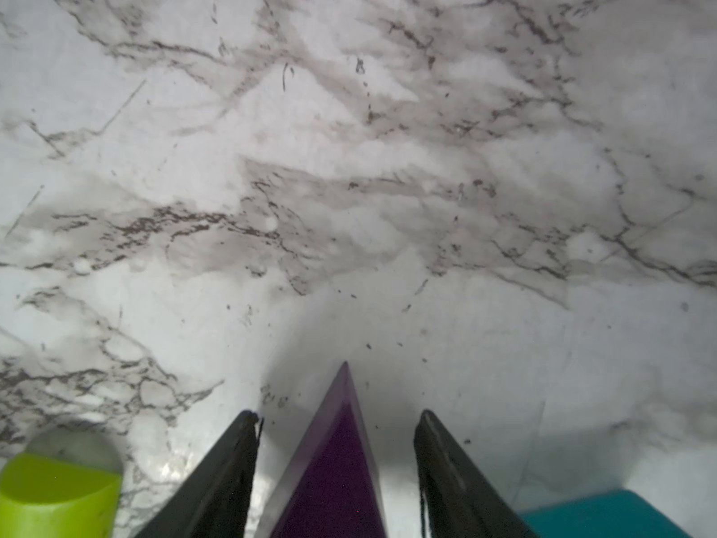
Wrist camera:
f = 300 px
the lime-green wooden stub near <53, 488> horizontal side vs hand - Left
